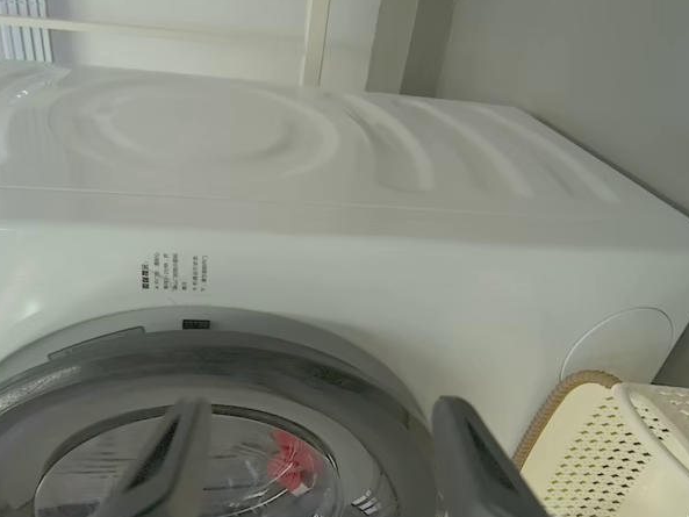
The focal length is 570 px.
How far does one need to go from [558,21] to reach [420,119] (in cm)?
26.6

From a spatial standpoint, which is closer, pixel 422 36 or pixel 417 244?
pixel 417 244

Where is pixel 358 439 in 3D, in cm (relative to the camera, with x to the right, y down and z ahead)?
(1.3, 17.3, 52.4)

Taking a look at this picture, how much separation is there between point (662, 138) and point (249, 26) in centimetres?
98.9

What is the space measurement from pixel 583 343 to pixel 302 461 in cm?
33.0

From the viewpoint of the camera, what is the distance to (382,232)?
44.5cm

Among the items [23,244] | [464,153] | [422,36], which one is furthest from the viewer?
[422,36]

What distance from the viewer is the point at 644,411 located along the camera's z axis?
455 mm

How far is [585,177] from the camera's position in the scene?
2.123 feet

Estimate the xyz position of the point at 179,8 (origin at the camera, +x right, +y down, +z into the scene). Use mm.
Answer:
(-366, -540, 1331)

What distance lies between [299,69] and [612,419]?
43.55 inches

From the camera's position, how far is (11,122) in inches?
20.87

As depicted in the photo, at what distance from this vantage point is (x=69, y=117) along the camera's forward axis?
566 mm

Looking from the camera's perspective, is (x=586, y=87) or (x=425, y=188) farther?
(x=586, y=87)

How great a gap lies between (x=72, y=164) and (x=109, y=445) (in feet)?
0.777

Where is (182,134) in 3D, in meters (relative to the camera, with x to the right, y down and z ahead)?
(-0.159, -0.119, 0.574)

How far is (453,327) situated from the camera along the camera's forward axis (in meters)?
0.494

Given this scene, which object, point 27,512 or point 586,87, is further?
point 586,87

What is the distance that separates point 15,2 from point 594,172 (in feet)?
4.050

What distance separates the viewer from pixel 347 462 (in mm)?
550

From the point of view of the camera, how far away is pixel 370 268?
17.68 inches

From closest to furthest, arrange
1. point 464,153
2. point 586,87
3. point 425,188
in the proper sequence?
point 425,188, point 464,153, point 586,87

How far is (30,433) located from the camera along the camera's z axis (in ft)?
1.340
